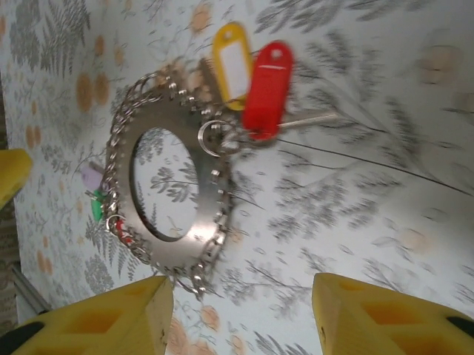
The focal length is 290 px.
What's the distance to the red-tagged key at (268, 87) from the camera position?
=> 5.8 in
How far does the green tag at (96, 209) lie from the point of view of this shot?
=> 11.7 in
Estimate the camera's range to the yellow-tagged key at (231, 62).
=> 6.5 in
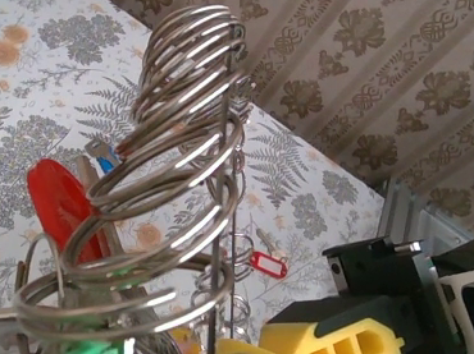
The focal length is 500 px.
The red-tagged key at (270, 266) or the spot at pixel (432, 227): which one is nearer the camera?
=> the red-tagged key at (270, 266)
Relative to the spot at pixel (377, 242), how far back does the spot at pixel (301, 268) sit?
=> 14.2 in
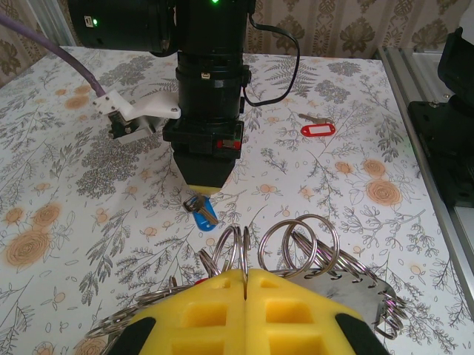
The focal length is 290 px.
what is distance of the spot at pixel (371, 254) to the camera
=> 11.3 in
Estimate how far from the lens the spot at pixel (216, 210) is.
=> 13.0 in
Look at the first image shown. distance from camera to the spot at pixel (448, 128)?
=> 4.1 in
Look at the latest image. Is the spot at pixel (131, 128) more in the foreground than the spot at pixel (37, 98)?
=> yes
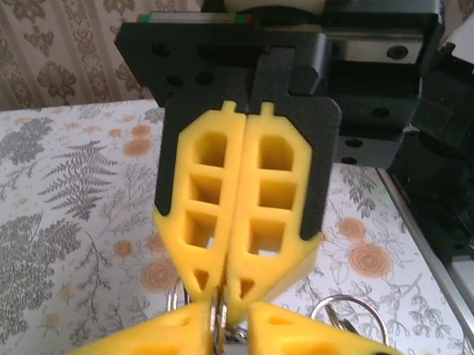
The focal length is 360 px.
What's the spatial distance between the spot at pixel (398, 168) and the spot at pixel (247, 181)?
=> 14.7 in
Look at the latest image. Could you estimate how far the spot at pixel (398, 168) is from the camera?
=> 16.7 in
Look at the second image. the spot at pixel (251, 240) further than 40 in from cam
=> no
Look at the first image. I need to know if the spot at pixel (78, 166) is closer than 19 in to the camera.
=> yes
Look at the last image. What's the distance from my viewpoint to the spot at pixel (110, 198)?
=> 16.6 in
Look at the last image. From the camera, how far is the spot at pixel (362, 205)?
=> 15.8 in
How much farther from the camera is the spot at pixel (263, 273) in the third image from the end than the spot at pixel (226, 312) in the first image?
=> 15.3 in
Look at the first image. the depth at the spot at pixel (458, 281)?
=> 4.2 in
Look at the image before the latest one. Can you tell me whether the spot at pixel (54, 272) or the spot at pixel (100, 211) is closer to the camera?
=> the spot at pixel (54, 272)
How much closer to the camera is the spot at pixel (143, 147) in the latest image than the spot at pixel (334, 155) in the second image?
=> 13.1 in
